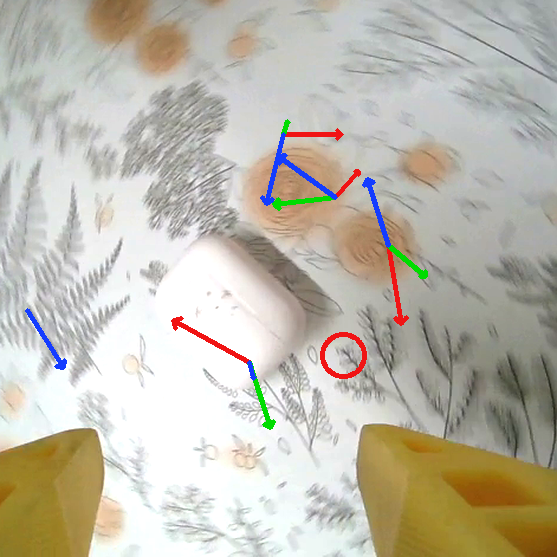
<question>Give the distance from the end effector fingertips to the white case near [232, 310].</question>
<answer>8.5 centimeters.</answer>
